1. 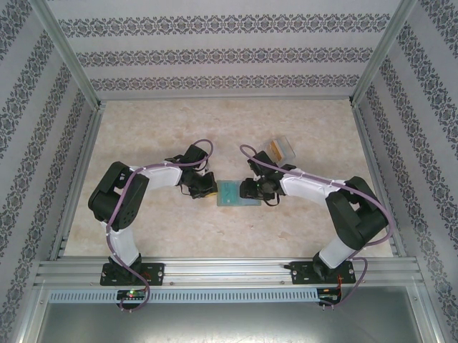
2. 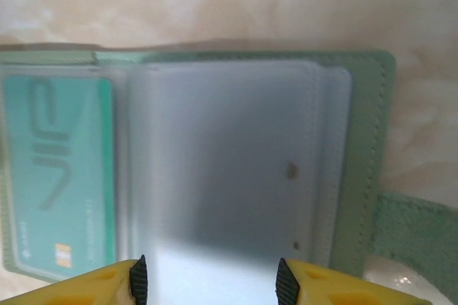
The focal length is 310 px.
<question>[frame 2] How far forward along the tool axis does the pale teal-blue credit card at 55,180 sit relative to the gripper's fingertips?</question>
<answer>It's 4.4 cm.</answer>
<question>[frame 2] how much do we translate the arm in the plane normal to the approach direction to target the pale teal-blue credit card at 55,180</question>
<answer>Shift 6.6 cm to the left and 0.8 cm up.</answer>
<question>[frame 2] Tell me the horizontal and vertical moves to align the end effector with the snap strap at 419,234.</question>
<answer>6.4 cm to the right and 1.1 cm up.</answer>
